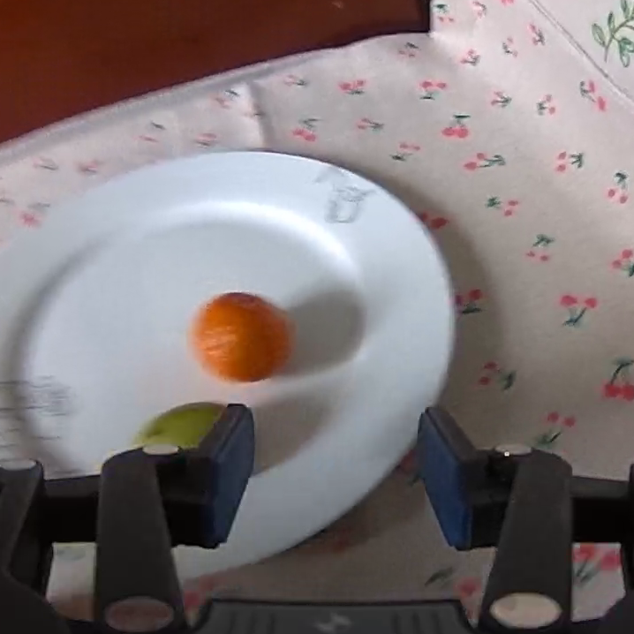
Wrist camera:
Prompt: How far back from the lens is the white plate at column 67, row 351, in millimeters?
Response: 256 millimeters

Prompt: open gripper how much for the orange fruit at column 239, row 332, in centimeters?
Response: 3.6 centimeters

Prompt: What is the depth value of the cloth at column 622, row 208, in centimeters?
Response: 25.4 centimeters

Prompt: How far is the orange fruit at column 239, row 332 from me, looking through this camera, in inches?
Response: 8.7 inches

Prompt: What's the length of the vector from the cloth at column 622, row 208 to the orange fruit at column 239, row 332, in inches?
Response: 6.4 inches

